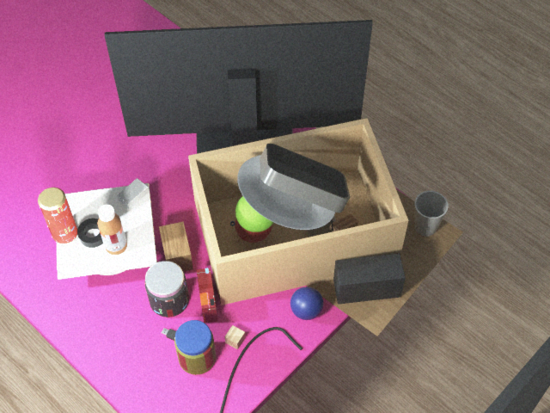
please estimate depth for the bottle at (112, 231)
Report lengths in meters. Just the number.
1.73
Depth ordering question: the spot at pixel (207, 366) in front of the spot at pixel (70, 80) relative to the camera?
yes
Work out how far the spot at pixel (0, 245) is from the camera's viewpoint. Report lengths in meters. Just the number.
1.91
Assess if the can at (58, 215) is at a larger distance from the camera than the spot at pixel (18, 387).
no
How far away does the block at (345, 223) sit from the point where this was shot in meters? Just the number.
1.86
